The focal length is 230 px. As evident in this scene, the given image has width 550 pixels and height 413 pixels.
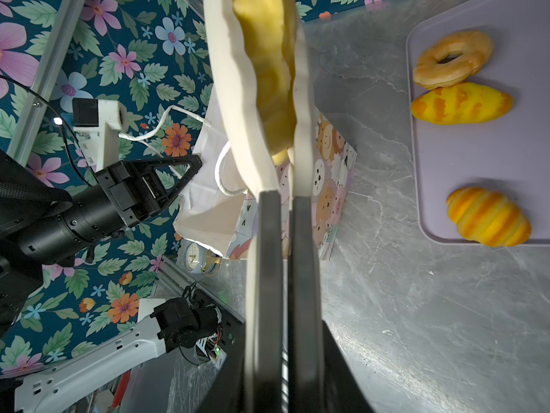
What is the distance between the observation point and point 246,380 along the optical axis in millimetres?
64

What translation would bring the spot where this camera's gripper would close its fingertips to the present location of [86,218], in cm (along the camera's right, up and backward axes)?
(-21.1, 3.6, -16.9)

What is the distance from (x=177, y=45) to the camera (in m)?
0.688

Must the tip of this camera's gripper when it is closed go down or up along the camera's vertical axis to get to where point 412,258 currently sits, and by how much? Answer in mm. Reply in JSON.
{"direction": "down", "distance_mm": 30}

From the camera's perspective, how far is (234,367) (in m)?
0.068

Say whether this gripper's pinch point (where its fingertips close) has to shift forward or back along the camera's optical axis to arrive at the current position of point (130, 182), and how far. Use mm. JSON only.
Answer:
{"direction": "forward", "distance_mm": 172}

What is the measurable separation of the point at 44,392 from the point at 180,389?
33.1 cm

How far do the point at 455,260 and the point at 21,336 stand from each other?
0.929 meters

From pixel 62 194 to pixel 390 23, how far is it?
617 millimetres

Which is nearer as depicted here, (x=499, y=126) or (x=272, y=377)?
(x=272, y=377)

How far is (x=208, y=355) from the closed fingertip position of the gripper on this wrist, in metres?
0.574

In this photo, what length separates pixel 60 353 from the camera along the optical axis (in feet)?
2.135

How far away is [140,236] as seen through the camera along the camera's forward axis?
736 mm

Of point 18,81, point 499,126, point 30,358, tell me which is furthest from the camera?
point 30,358

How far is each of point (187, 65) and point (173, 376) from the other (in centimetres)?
84.7

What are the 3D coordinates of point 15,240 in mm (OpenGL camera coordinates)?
(-269, -32, -252)

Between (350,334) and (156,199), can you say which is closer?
(156,199)

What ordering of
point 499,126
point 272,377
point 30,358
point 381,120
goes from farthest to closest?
point 30,358 > point 381,120 > point 499,126 > point 272,377

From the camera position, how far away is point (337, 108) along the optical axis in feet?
1.639

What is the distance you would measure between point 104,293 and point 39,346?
15.7 cm

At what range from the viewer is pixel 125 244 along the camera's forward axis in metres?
0.710

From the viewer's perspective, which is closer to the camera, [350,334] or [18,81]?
[350,334]

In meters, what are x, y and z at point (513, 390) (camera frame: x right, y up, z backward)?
(0.295, -0.214, -0.280)

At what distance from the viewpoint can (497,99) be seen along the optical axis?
31.0 centimetres

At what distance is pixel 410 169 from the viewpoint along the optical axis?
392 mm

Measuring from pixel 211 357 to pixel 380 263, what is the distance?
44.5 centimetres

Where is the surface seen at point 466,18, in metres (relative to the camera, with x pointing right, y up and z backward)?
(0.332, 0.306, -0.378)
